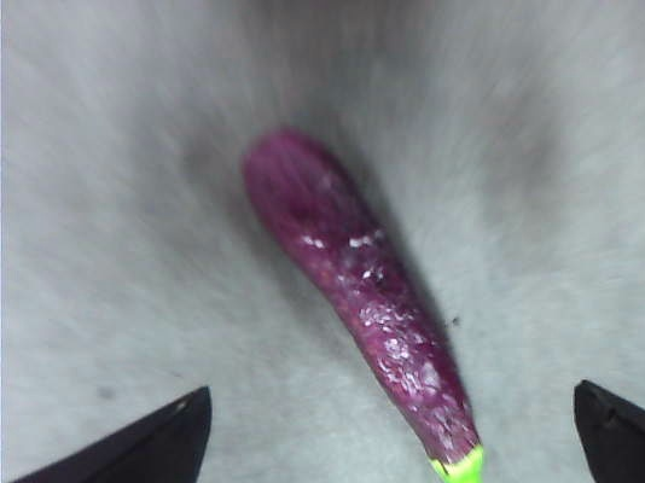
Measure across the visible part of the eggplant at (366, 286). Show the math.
Actual span ≈ 14.7 cm
Edge pixels: (263, 138), (483, 452)
Span in pixels = √((483 − 263)² + (452 − 138)²) = 383 px
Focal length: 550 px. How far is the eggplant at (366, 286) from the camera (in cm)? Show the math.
Depth = focal length × actual span ÷ span in pixels = 550 × 14.7 ÷ 383 = 21.1 cm
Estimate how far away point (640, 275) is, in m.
0.248
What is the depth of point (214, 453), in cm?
23.0
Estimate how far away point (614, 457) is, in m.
0.114
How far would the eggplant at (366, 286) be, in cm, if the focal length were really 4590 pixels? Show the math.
Depth = focal length × actual span ÷ span in pixels = 4590 × 14.7 ÷ 383 = 176.2 cm
